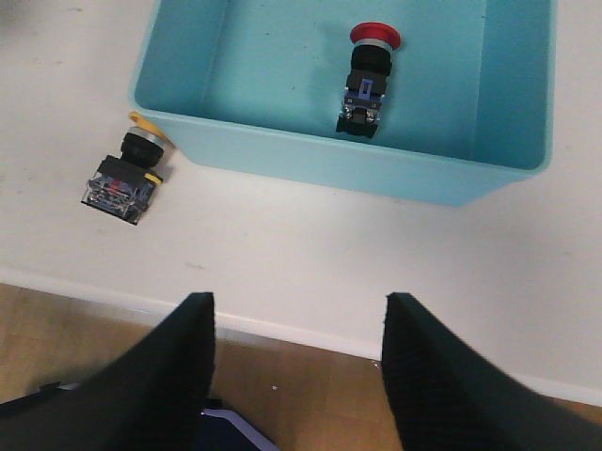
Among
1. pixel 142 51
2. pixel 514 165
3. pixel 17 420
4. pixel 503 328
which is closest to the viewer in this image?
pixel 17 420

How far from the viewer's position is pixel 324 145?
10.56 inches

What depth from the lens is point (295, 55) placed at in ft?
1.268

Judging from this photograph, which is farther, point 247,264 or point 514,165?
point 247,264

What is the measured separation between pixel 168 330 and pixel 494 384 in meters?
0.059

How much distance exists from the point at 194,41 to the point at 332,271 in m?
0.197

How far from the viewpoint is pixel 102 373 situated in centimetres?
7.5

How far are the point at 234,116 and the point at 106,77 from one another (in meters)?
0.110

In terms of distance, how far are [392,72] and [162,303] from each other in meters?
0.260

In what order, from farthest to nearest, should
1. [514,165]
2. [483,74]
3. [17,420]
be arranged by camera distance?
[483,74], [514,165], [17,420]

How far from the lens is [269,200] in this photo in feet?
1.182

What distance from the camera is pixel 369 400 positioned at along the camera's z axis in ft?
3.315

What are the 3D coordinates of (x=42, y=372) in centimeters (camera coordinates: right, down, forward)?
(-54.5, 33.8, 99.8)

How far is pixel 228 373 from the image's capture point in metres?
1.026

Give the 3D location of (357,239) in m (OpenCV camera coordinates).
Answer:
(0.046, 0.019, 0.353)

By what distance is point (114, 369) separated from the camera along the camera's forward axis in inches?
3.07

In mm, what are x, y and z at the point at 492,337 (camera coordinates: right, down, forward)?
(140, 89, 335)

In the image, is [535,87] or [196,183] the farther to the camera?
[196,183]

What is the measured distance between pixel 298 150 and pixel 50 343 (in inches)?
37.63

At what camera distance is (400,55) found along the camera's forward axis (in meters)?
0.390

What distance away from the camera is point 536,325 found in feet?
1.107

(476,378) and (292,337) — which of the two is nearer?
(476,378)

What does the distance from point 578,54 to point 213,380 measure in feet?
2.979
